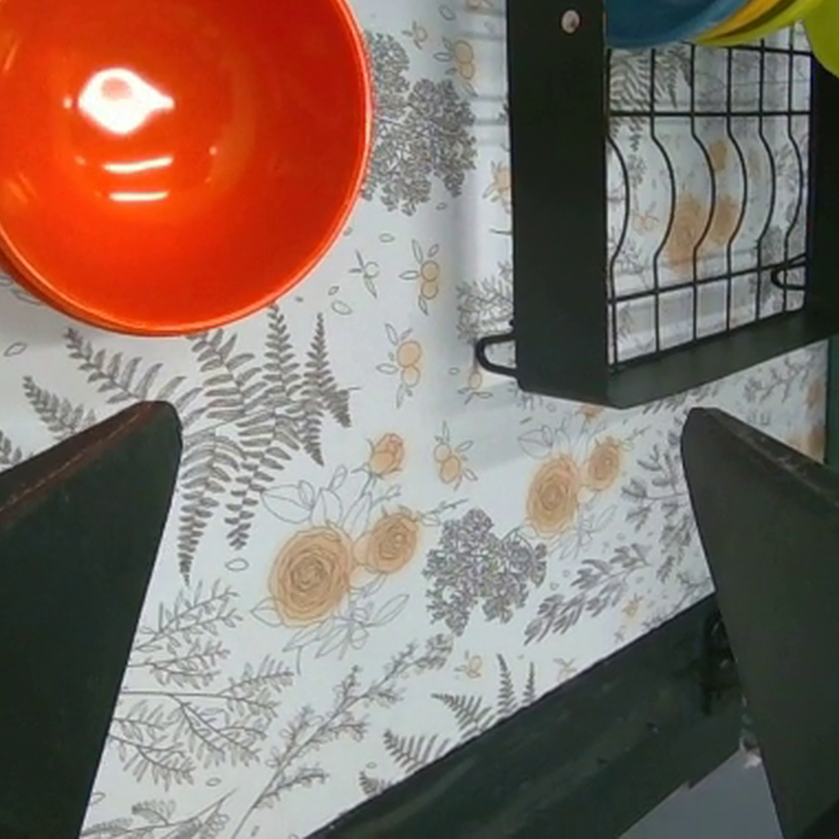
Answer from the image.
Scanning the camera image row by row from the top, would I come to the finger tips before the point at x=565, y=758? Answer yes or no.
Yes

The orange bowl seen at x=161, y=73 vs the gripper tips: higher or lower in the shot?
Higher

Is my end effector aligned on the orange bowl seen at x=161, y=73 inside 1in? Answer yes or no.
No

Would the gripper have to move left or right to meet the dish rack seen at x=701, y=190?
Right

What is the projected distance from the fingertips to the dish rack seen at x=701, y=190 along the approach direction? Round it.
About 30cm

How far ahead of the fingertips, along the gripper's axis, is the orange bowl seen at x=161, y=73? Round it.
About 13cm

